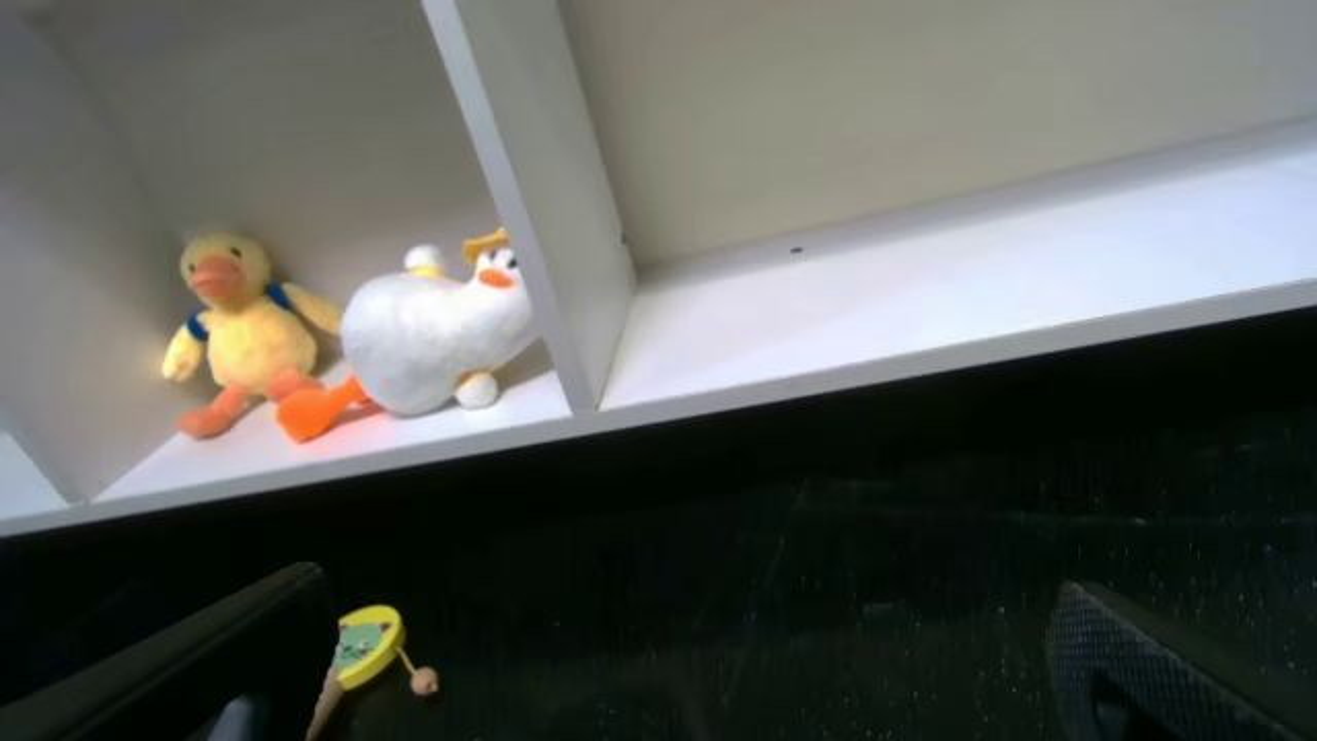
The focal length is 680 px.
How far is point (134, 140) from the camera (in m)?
0.437
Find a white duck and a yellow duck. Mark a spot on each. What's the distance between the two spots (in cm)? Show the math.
White duck: at (422, 340), depth ≈ 33.9 cm
Yellow duck: at (243, 332), depth ≈ 43.2 cm
Difference in the image plane ≈ 14.8 cm
Depth difference = 43.2 - 33.9 = 9.3 cm
Distance = √(difference in the image plane² + depth difference²) = √(14.8² + 9.3²) = 17.5 cm
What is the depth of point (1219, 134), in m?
0.439
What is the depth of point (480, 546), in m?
0.398
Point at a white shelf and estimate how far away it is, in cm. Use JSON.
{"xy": [927, 270], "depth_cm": 36.6}
